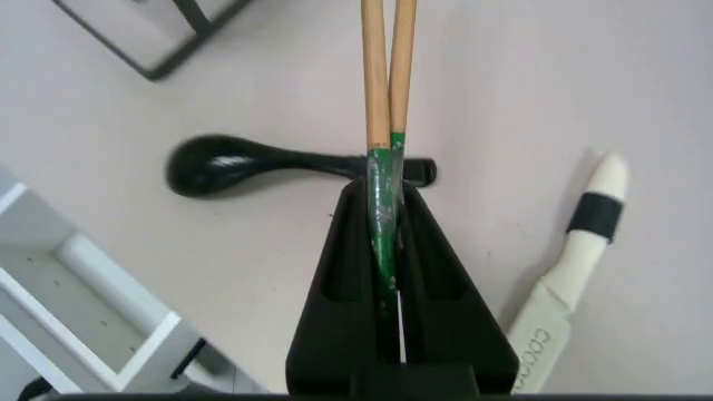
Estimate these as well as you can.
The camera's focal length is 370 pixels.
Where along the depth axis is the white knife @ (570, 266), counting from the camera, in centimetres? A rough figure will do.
20 centimetres
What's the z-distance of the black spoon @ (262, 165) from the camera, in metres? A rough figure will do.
0.21 metres
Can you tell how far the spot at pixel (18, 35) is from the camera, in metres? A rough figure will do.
0.26 metres
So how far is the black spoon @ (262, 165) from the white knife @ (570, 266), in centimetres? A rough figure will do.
19 centimetres
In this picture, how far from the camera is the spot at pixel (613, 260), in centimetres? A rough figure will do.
21 centimetres
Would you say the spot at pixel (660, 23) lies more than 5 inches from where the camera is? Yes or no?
Yes
